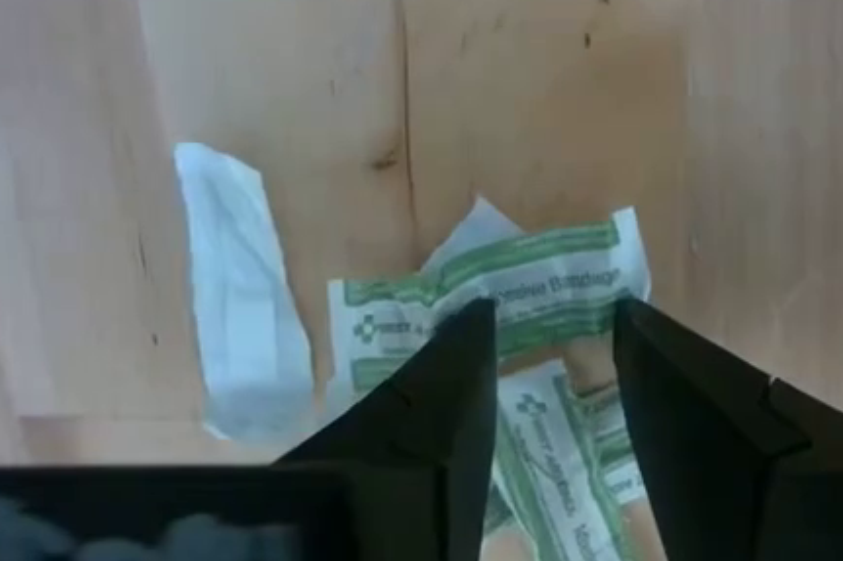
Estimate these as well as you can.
[request] Relative to the hand, does the white packet seen at (243, 296) fall on the left or right?
[reply] left
[request] Should the end effector go left or right so it's aligned with the green-and-white packets seen at (497, 286)?
[reply] left
